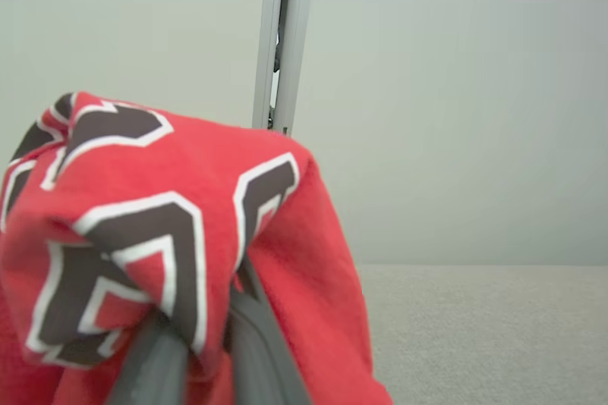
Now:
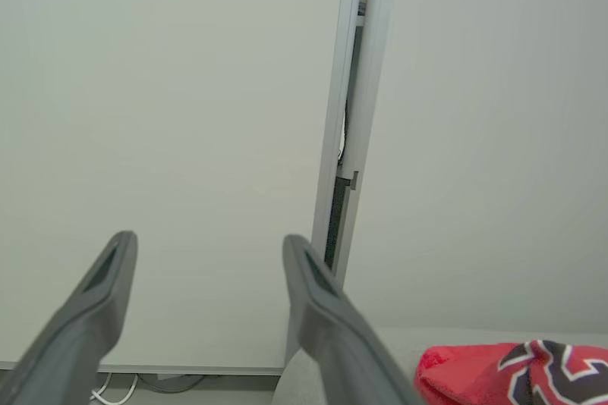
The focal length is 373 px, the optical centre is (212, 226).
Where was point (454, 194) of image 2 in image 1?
[374, 148]
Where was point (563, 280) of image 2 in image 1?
[470, 225]
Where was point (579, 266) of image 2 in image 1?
[483, 212]
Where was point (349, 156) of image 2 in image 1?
[280, 113]
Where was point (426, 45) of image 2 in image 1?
[347, 6]
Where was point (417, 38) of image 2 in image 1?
out of view
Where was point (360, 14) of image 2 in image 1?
out of view
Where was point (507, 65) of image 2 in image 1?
[420, 26]
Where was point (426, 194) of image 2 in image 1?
[349, 148]
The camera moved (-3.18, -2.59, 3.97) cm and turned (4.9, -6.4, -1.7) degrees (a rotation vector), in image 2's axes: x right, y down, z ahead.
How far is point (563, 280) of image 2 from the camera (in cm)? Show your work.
Match in image 1: (470, 225)
Lens distortion: too large to triangulate
Estimated depth ≈ 72.0 cm
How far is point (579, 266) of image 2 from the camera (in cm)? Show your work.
Match in image 1: (483, 212)
Lens distortion: too large to triangulate
Estimated depth ≈ 70.9 cm
